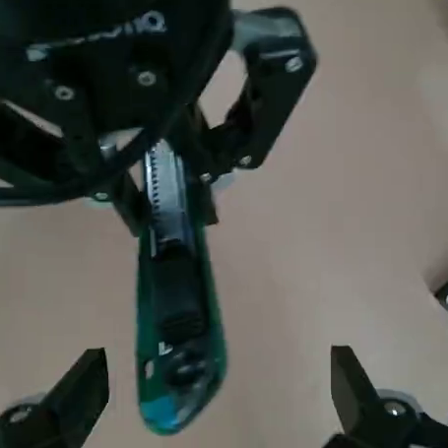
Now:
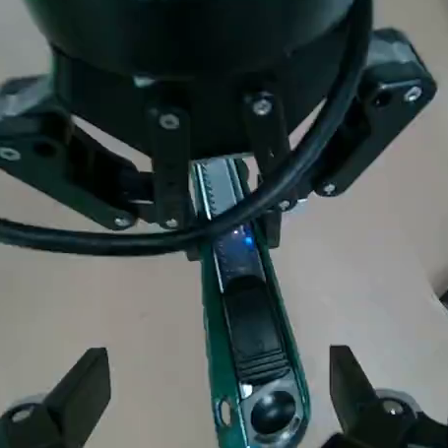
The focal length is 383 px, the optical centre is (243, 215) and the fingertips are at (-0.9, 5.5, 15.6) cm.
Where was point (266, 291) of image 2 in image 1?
[195, 263]
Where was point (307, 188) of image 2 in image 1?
[227, 161]
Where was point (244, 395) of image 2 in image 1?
[162, 352]
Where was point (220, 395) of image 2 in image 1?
[144, 355]
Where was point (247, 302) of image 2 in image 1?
[174, 270]
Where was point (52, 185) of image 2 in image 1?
out of view
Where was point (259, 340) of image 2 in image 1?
[178, 303]
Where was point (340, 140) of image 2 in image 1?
[247, 112]
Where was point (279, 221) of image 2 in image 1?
[209, 195]
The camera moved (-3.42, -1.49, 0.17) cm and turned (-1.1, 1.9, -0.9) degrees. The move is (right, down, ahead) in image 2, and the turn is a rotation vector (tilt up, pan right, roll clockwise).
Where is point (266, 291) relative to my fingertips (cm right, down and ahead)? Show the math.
Same point in image 1: (195, 263)
Lens distortion: small
Without the rotation = (195, 263) rotated by (1.1, -1.9, 0.9) degrees = (181, 255)
Disparity in x = 181 - 266 = -85 px
Pixels from centre = 181 - 243 = -62 px
Depth = (focal length * move right - pixels from centre * move ahead) / disparity = (383 * (-3.42) - (-62) * 0.17) / (-85) = (-1309.86 - (-10.54)) / (-85) = -1299.32 / (-85) = 15.3 cm
Right of the camera = (x - centre x) * depth / focal length = (266 - 243) * 15.3 / 383 = 0.9 cm
Down from the camera = (y - centre y) * depth / focal length = (291 - 215) * 15.3 / 383 = 3.0 cm
Offset = (right, down, depth) - fingertips = (0.9, 3.0, 15.3) - (-0.9, 5.5, 15.6) = (1.8, -2.5, -0.3) cm
Between the fingers? no
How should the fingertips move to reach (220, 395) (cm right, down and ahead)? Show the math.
Same point in image 1: (144, 355)
Lens distortion: small
Without the rotation = (144, 355) rotated by (1.1, -1.9, 0.9) degrees = (129, 346)
Disparity in x = 129 - 220 = -91 px
Pixels from centre = 129 - 243 = -114 px
Depth = (focal length * move right - pixels from centre * move ahead) / disparity = (383 * (-3.42) - (-114) * 0.17) / (-91) = (-1309.86 - (-19.38)) / (-91) = -1290.48 / (-91) = 14.2 cm
Right of the camera = (x - centre x) * depth / focal length = (220 - 243) * 14.2 / 383 = -0.9 cm
Down from the camera = (y - centre y) * depth / focal length = (395 - 215) * 14.2 / 383 = 6.7 cm
Offset = (right, down, depth) - fingertips = (-0.9, 6.7, 14.2) - (-0.9, 5.5, 15.6) = (0.0, 1.2, -1.4) cm
Between the fingers? maybe
